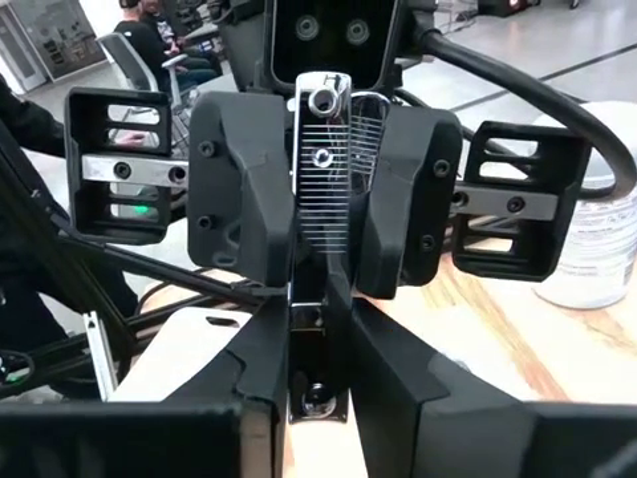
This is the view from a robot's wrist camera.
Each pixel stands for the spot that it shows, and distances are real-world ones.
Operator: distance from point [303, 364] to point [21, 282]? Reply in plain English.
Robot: Around 114.1 centimetres, point to point.
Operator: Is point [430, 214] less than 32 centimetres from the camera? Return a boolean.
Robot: True
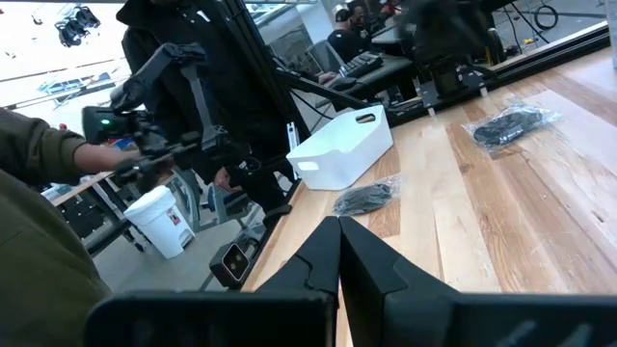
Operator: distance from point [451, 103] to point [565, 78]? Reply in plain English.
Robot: Around 19.7 centimetres, point to point.
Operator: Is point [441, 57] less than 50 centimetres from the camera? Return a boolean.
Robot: False
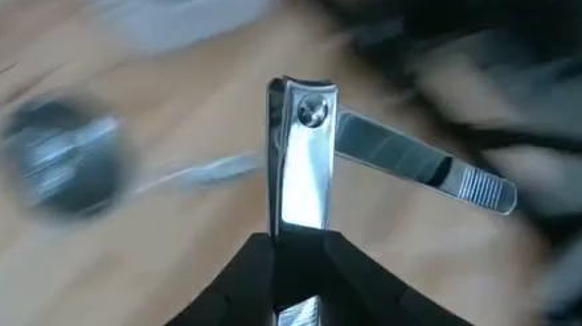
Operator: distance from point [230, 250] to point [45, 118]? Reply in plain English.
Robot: Around 18.1 centimetres, point to point.
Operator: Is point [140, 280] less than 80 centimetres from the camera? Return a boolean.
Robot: True
